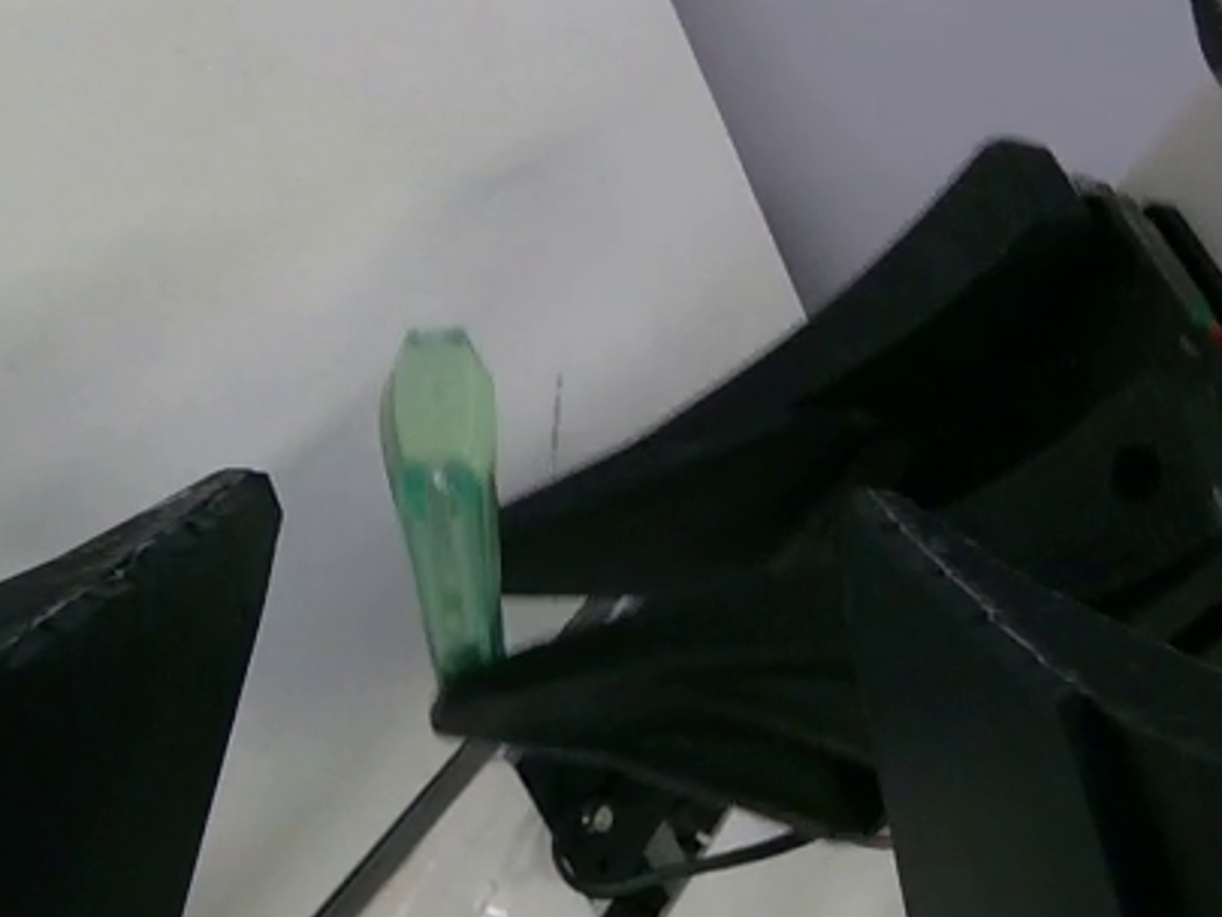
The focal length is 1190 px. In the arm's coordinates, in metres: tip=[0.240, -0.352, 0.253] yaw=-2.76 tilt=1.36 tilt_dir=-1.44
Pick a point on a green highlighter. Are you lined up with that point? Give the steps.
Green highlighter: pixel (439, 396)
Going straight down, the gripper lands at: (476, 523)
Error right in the image ≈ -0.012 m
Error up in the image ≈ 0.012 m
Image right, in the arm's axes = (cos(yaw), sin(yaw)) = (cos(-2.76), sin(-2.76)) = (-0.928, -0.372)
Image up, in the arm's axes = (-sin(yaw), cos(yaw)) = (0.372, -0.928)
Move = error right · image right + error up · image up = -0.012 · (-0.928, -0.372) + 0.012 · (0.372, -0.928) = (0.016, -0.007) m
Target = tip + move = (0.240, -0.352) + (0.016, -0.007) = (0.256, -0.359) m
Distance to move = √(0.016² + (-0.007)²) = 0.017 m
Lined up (within 0.02 m)? 0.017 < 0.02, so yes
